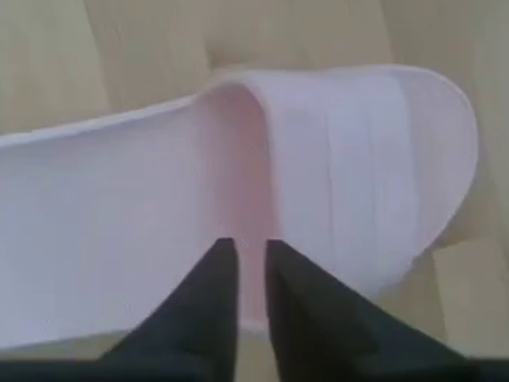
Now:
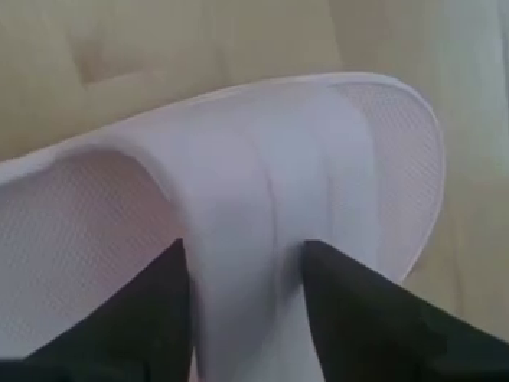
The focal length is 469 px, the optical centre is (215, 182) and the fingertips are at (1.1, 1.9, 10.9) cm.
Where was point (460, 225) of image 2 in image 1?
[508, 209]
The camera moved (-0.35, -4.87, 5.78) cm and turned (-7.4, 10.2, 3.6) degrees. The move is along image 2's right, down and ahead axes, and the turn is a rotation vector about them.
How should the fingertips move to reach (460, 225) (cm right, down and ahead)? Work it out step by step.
Same point in image 1: (508, 209)
Lens distortion: small
Corrected for the turn = (508, 209) rotated by (7.4, -10.2, -3.6) degrees = (402, 134)
Shift in y = 134 - 225 = -91 px
Pixels from centre = 134 - 182 = -48 px
Depth = (focal length · move down - pixels from centre · move ahead) / shift = (469 · (-4.87) - (-48) · 5.78) / (-91) = (-2284.03 - (-277.44)) / (-91) = -2006.59 / (-91) = 22.1 cm
Right of the camera = (x - centre x) · depth / focal length = (460 - 215) · 22.1 / 469 = 11.5 cm
Down from the camera = (y - centre y) · depth / focal length = (225 - 182) · 22.1 / 469 = 2.0 cm
Offset = (right, down, depth) - fingertips = (11.5, 2.0, 22.1) - (1.1, 1.9, 10.9) = (10.4, 0.1, 11.2) cm
If I closed now, would that point be between the fingertips? no
